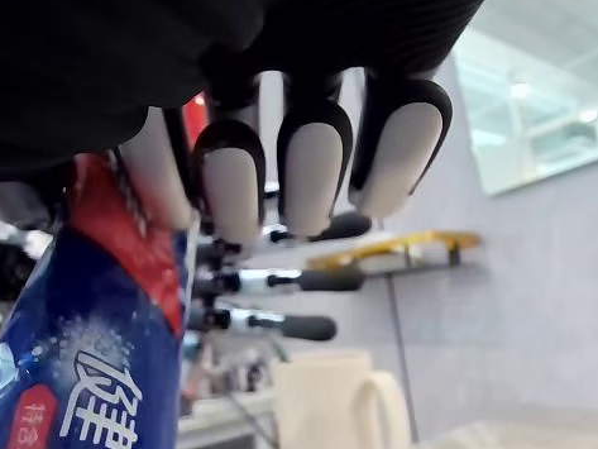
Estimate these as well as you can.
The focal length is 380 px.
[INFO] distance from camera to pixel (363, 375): 26.9 cm
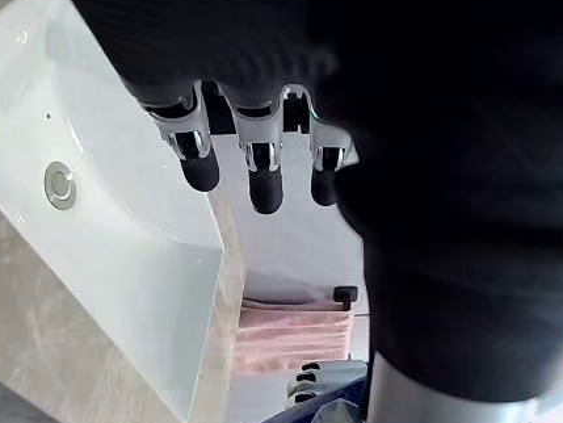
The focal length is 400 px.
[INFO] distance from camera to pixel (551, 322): 5.5 cm
